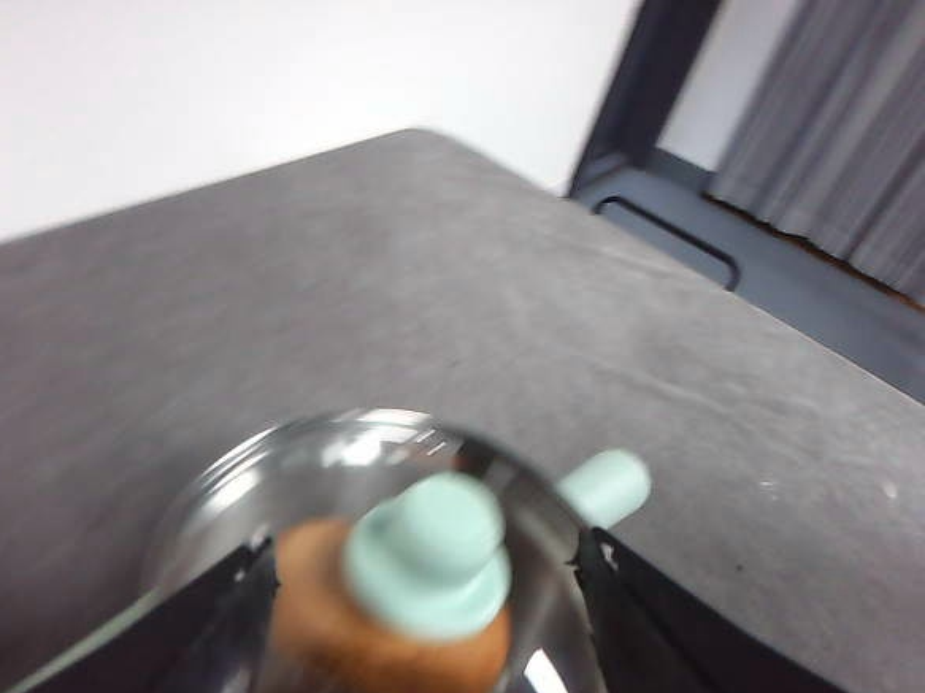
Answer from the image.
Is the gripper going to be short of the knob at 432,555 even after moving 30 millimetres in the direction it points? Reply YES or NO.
YES.
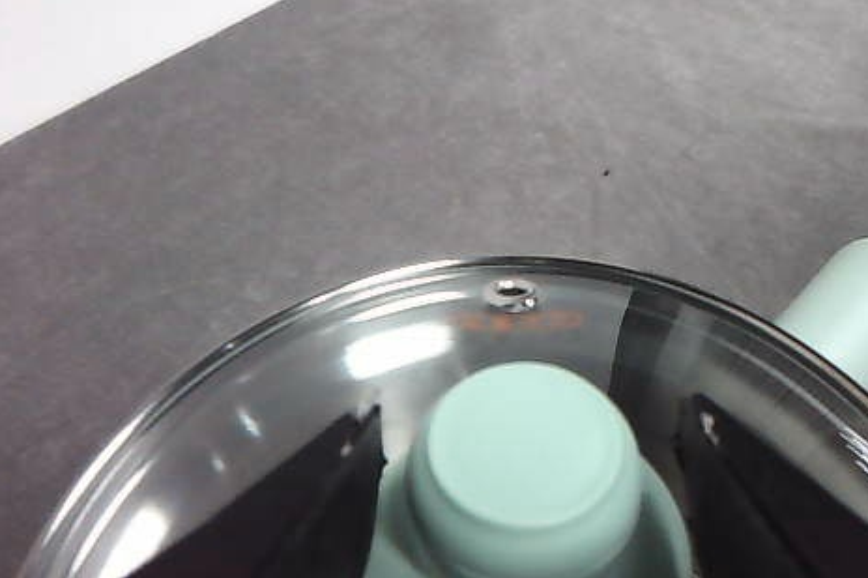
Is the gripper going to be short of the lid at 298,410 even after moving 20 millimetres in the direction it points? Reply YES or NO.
YES.
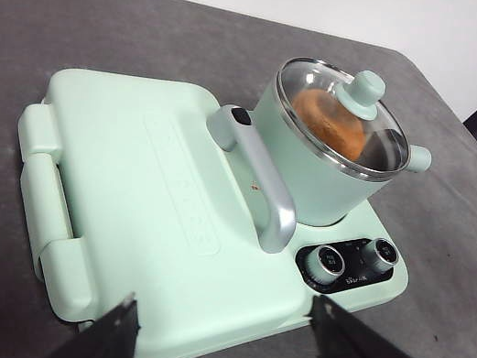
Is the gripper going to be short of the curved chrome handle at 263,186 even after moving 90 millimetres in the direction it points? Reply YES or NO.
YES.
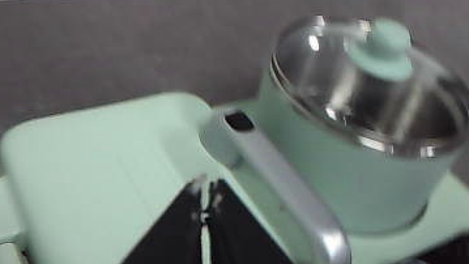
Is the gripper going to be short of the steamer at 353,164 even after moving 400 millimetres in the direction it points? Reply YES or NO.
NO.
